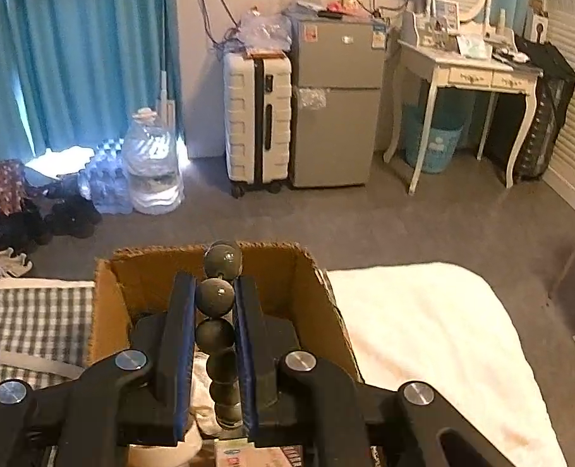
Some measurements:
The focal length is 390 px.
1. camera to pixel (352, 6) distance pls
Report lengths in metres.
1.626 m.
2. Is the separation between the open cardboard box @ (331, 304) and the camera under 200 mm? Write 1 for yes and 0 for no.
0
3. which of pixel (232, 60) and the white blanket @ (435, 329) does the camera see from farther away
Pixel (232, 60).
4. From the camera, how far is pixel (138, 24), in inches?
64.2 in.
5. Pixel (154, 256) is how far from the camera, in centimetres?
39.7 cm.
